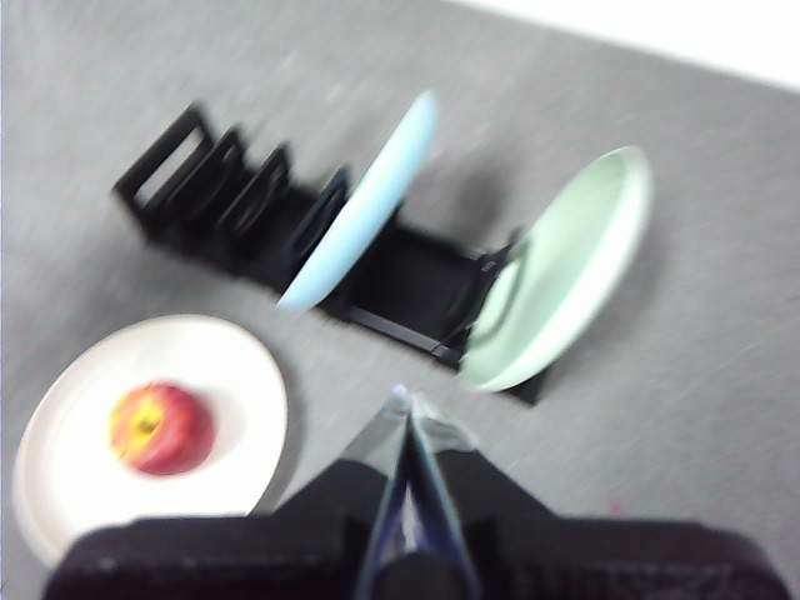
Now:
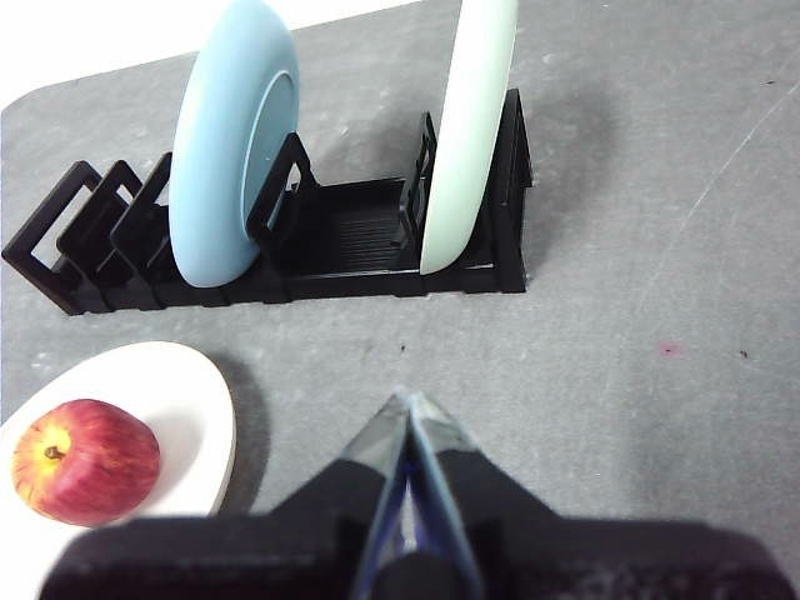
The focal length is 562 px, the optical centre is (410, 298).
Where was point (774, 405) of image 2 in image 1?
hidden
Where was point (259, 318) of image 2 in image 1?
[317, 328]
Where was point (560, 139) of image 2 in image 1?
hidden
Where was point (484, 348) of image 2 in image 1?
[486, 443]
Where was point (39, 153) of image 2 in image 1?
[133, 20]
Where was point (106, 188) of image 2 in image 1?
[215, 153]
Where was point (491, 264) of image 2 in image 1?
hidden
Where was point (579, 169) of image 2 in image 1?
[616, 308]
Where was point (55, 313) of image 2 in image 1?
[136, 235]
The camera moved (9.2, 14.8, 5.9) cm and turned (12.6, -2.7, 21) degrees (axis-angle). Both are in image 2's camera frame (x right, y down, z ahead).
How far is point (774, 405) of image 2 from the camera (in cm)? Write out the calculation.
Match in image 1: hidden, so can't triangulate
Estimated depth ≈ 28.9 cm
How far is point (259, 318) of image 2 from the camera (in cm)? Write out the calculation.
Match in image 1: (317, 328)
Lens distortion: small
Corrected for the turn = (317, 328) rotated by (-12.6, 2.7, -21) degrees = (381, 480)
Shift in y = 480 - 318 = 162 px
Pixels from centre = 480 - 298 = 182 px
Depth = (focal length · move down - pixels from centre · move ahead) / shift = (562 · 14.8 - 182 · 5.9) / 162 = (8317.6 - 1073.8) / 162 = 7243.8 / 162 = 44.7 cm
